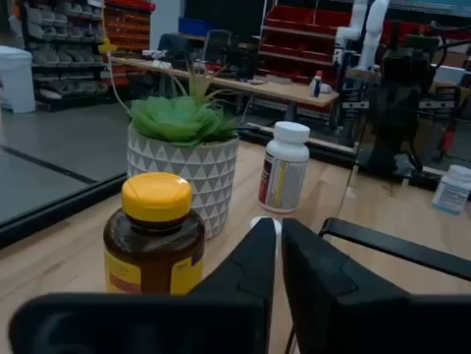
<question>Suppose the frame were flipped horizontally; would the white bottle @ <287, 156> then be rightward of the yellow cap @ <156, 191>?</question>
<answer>no</answer>
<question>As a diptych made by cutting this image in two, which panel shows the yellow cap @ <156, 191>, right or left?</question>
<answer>left</answer>
